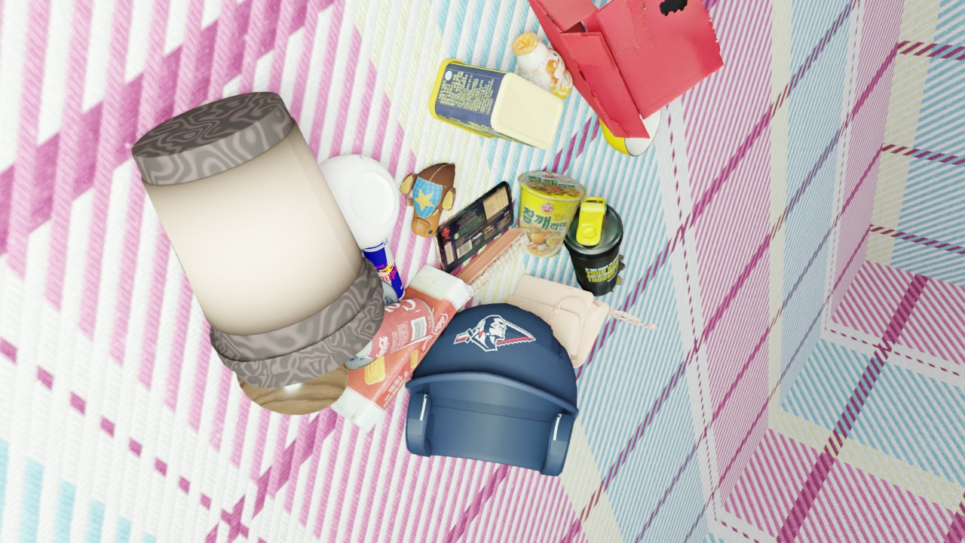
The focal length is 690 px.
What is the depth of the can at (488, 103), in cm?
85.6
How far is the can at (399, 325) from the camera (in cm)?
80.6
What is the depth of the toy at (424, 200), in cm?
87.8
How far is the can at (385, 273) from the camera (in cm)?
84.5
